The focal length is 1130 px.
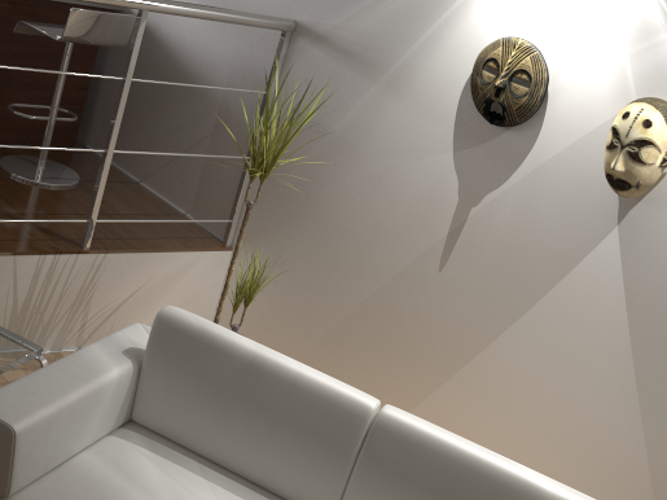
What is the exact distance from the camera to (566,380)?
12.8ft

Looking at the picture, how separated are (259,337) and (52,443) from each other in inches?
76.5

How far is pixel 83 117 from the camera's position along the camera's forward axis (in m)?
5.87

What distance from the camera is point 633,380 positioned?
12.3 ft

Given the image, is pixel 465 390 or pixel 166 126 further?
pixel 166 126

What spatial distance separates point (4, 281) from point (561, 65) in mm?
2197

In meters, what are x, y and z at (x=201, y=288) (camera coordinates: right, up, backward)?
(-0.59, -0.17, -5.03)

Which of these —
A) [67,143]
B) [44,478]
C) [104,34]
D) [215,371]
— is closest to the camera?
[44,478]

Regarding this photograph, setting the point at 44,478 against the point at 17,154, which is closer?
the point at 44,478

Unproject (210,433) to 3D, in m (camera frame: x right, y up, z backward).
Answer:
(-0.37, -0.54, -3.38)

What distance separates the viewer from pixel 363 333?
453 cm

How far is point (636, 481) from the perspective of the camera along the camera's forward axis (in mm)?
3744

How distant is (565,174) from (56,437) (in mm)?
1882

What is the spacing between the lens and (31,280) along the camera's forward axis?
437cm

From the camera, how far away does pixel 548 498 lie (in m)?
3.13

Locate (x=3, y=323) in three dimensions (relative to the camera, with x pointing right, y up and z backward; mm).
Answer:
(-1289, -289, -4363)

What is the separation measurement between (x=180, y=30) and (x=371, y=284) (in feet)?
5.45

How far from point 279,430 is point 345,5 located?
1954 mm

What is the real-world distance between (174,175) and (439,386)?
5.83 ft

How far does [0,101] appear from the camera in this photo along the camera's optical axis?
5386mm

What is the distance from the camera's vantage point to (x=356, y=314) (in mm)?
4547

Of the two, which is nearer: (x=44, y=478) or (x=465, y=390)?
(x=44, y=478)

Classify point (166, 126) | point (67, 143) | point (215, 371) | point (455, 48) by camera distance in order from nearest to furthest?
1. point (215, 371)
2. point (455, 48)
3. point (166, 126)
4. point (67, 143)
